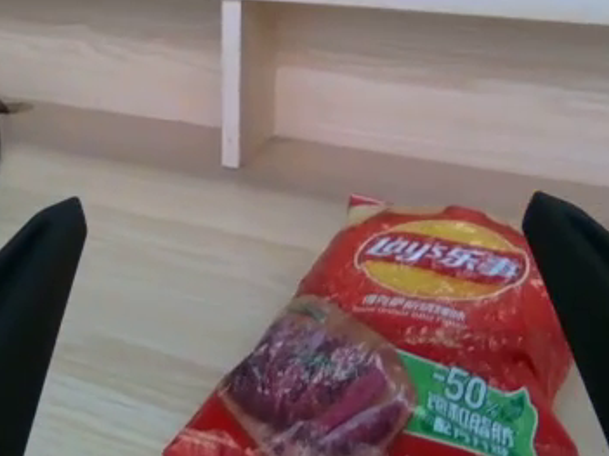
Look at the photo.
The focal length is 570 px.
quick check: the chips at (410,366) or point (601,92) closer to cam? the chips at (410,366)
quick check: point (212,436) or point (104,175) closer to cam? point (212,436)
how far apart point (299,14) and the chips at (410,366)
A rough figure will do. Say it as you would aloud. seventeen inches
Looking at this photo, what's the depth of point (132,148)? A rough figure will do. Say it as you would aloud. twenty-four inches
